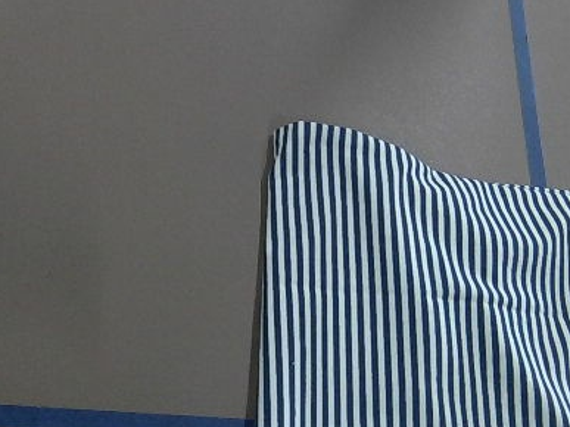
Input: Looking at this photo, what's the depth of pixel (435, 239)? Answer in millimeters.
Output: 374
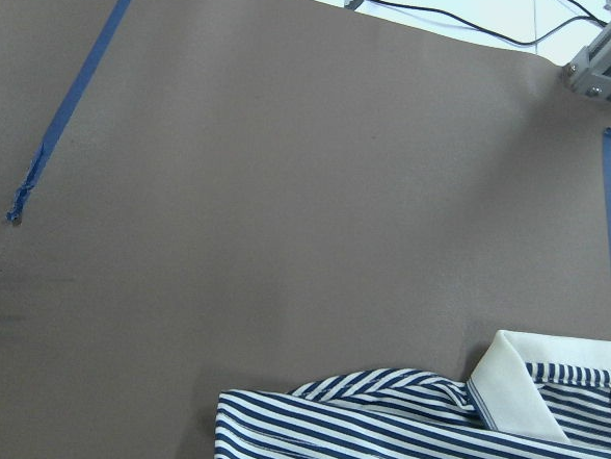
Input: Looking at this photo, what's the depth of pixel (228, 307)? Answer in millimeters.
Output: 287
